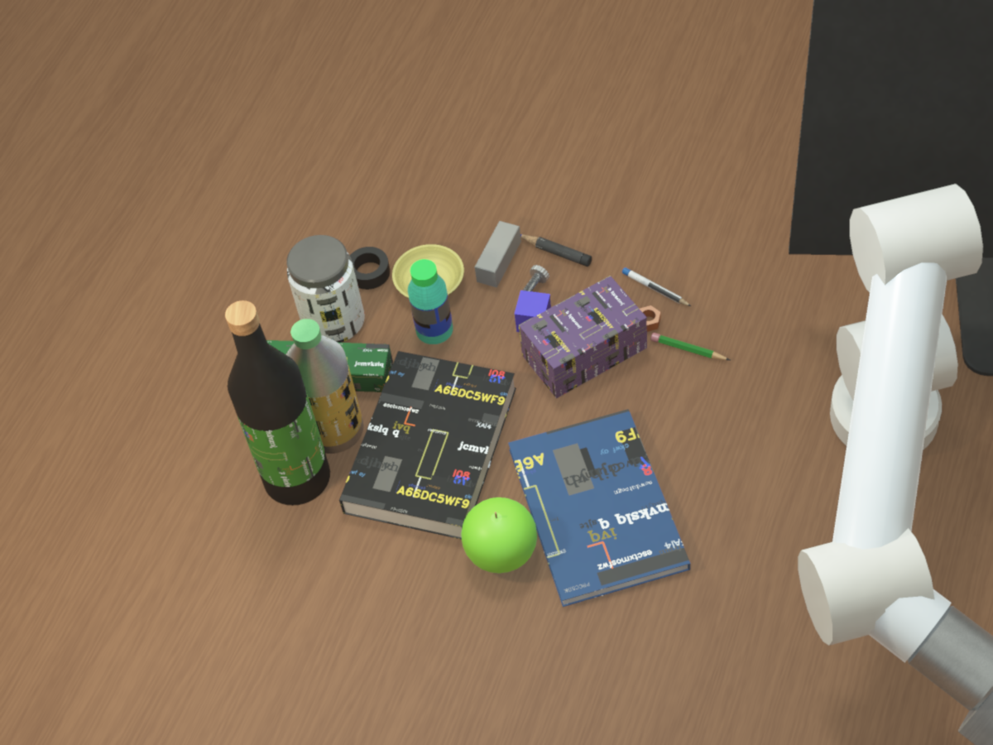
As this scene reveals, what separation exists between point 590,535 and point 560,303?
283 mm

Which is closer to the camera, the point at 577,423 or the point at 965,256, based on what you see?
the point at 965,256

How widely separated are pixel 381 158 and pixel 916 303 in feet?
2.662

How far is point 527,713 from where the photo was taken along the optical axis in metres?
1.644

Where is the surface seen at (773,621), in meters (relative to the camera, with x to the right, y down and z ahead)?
(0.284, 0.255, 1.681)

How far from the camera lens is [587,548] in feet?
5.677

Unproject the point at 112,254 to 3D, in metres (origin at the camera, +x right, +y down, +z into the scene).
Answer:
(-0.479, -0.147, 2.041)

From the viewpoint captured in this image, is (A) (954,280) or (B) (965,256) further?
(A) (954,280)

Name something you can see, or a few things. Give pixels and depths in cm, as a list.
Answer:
- book (429, 444): 180.4 cm

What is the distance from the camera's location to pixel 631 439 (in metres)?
1.804

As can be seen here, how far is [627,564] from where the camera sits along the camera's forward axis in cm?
171.6

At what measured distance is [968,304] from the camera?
1.879 m

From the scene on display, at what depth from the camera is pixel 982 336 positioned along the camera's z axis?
72.89 inches

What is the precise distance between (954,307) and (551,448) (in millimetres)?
501

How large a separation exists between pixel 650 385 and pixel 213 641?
0.560 metres

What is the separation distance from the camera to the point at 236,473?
183.8 centimetres

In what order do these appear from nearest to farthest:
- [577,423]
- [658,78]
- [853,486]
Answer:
[853,486], [577,423], [658,78]

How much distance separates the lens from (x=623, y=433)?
1.810 metres
